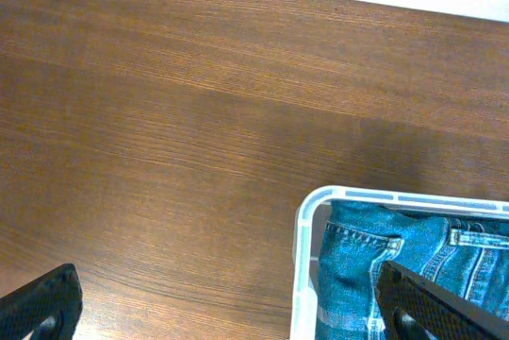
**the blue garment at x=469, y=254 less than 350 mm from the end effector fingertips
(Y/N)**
Y

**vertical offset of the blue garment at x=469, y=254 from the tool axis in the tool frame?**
108 mm down

